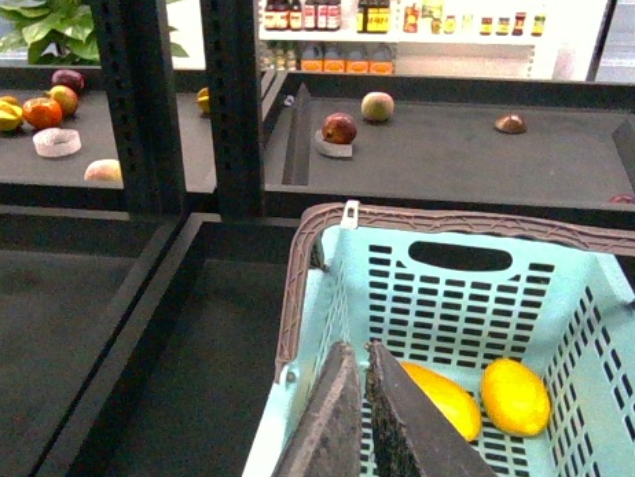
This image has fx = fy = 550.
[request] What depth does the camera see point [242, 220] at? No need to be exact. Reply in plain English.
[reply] Point [242, 220] sits 86 centimetres from the camera.
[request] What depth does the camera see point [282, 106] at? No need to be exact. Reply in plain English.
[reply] Point [282, 106] sits 152 centimetres from the camera.
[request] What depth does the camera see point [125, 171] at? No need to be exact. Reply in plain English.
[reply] Point [125, 171] sits 83 centimetres from the camera.
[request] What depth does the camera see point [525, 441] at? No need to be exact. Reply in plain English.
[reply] Point [525, 441] sits 57 centimetres from the camera.
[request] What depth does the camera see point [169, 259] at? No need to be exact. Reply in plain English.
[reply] Point [169, 259] sits 77 centimetres from the camera.
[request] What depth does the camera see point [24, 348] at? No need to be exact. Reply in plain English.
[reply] Point [24, 348] sits 69 centimetres from the camera.
